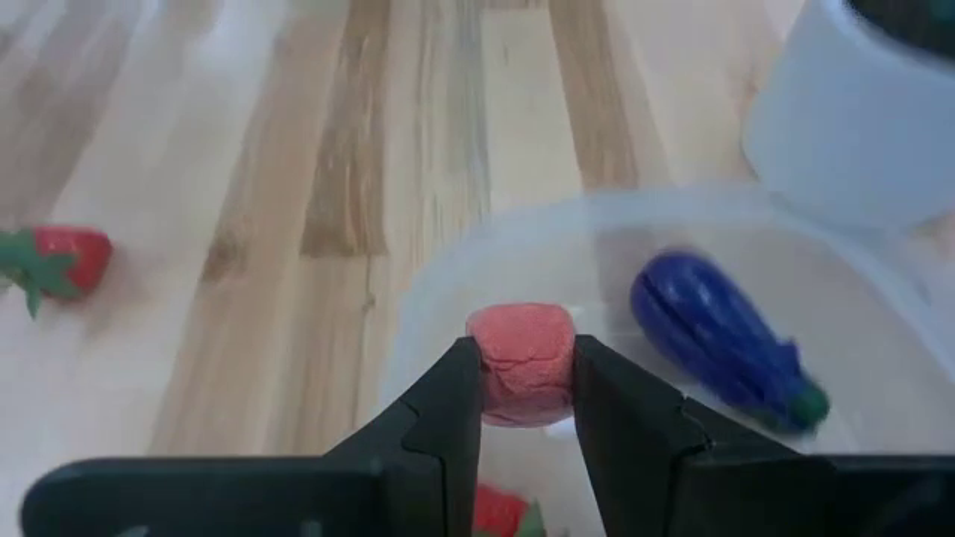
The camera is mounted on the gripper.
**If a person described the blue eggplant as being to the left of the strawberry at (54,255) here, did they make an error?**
Yes.

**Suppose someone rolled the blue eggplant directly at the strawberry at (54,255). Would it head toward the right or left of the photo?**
Left.

